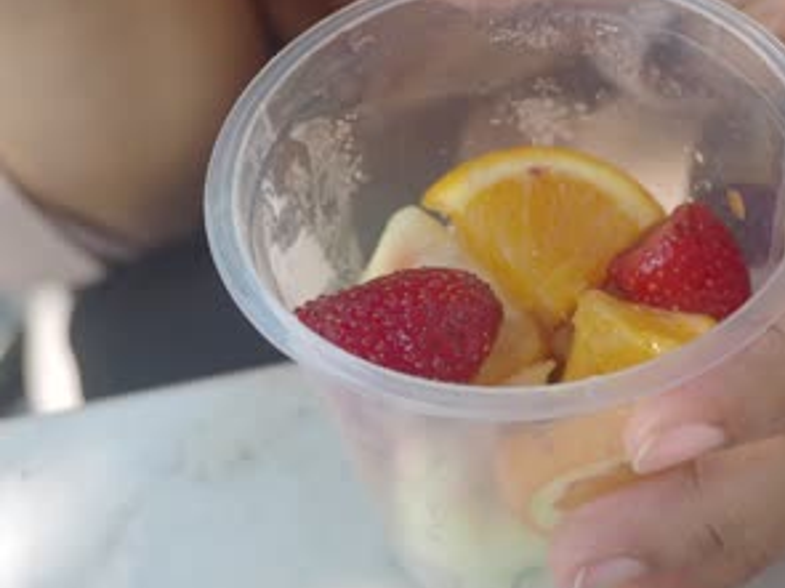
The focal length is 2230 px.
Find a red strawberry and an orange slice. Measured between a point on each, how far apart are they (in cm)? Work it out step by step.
Red strawberry: pixel (413, 323), depth ~ 36.4 cm
Orange slice: pixel (544, 222), depth ~ 39.9 cm
Gap in the image plane ~ 2.7 cm
Depth gap = 39.9 - 36.4 = 3.5 cm
Distance = sqrt(gap in the image plane**2 + depth gap**2) = sqrt(2.7**2 + 3.5**2) = 4.4 cm
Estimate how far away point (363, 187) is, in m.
0.411
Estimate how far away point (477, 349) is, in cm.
37.2
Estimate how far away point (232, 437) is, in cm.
42.1
